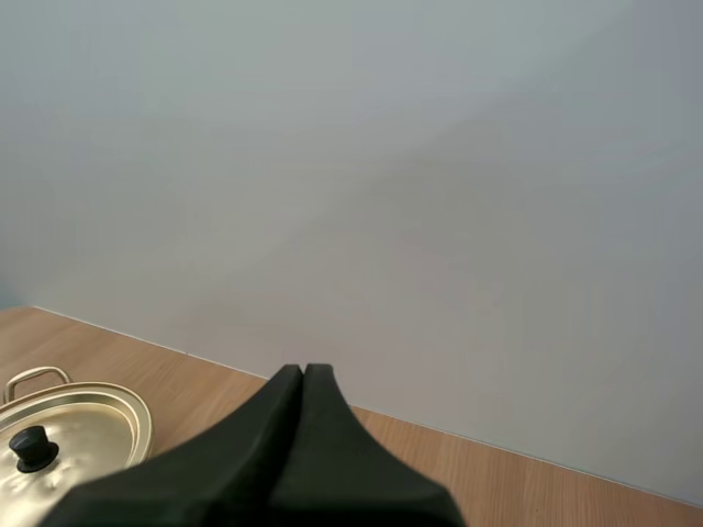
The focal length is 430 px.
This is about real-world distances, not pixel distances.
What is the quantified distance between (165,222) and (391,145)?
0.28 metres

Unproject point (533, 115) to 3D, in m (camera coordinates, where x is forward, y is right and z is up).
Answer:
(0.285, 0.121, 0.103)

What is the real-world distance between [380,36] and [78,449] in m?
0.40

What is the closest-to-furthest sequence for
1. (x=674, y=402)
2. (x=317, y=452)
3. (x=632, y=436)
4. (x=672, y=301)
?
1. (x=317, y=452)
2. (x=672, y=301)
3. (x=674, y=402)
4. (x=632, y=436)

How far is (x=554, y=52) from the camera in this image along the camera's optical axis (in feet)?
0.87

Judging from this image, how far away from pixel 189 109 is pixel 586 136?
32.5 centimetres

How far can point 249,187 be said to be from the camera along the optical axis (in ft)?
1.31

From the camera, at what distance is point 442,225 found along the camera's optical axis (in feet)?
1.14

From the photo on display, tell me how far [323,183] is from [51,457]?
309mm

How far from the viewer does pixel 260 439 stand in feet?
0.24

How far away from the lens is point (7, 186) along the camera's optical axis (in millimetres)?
541

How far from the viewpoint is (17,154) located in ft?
1.65

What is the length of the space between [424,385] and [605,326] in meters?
0.18

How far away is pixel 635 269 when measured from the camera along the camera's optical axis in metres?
0.31

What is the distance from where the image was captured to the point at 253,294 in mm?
466

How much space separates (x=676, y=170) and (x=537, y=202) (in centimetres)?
8.4

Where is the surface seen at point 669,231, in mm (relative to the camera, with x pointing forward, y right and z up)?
(287, 215, 25)

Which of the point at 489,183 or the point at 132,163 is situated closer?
the point at 489,183

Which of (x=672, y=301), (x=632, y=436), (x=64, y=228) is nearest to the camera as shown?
(x=672, y=301)

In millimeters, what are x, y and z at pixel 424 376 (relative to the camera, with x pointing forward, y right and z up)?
(427, 71, -109)

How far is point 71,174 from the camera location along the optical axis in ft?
1.59

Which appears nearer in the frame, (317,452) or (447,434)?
(317,452)
